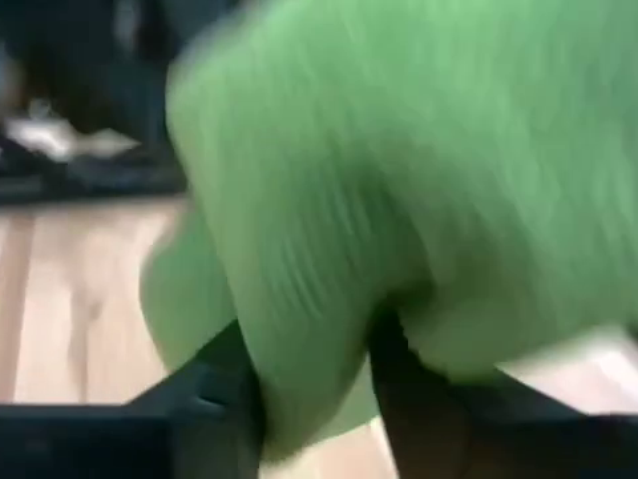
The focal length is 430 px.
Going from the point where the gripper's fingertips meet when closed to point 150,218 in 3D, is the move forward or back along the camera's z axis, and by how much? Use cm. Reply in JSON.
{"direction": "forward", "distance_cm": 32.2}

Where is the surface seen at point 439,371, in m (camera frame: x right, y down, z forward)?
(0.020, 0.022, 0.073)

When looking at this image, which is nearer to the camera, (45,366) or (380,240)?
(380,240)

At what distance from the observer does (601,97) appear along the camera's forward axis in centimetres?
6.8

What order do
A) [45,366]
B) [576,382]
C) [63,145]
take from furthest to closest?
[63,145] > [576,382] > [45,366]

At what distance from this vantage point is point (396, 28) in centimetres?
7.3

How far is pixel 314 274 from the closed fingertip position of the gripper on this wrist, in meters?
0.032

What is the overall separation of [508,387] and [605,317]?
0.067ft

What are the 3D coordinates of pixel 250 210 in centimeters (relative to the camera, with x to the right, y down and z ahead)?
(-1.3, -0.5, 8.1)

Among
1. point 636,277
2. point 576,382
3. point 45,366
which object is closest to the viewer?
point 636,277

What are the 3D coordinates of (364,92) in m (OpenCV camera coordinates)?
(0.008, -0.025, 0.074)

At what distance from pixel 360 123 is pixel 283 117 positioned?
0.014m

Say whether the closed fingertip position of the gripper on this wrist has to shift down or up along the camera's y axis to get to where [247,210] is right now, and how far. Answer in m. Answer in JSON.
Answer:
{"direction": "up", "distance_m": 0.025}

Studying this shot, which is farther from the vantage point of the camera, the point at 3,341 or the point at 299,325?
the point at 3,341

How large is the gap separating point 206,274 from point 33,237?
14.60 inches

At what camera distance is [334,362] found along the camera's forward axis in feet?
0.279

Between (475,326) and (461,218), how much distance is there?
18 millimetres

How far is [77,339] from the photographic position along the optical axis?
310mm

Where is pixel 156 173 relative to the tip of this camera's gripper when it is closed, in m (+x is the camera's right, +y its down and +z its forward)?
(-0.180, -0.092, 0.352)

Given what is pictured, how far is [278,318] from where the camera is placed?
0.081 meters

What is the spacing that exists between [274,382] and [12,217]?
428 mm

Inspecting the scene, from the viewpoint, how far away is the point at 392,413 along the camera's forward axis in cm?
8.8

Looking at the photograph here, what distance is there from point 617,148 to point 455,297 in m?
0.033

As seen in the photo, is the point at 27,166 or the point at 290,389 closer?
the point at 290,389

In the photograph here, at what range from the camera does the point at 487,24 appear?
7.1 cm

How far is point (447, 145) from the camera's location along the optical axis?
0.232 ft

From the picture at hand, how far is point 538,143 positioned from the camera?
0.070 meters
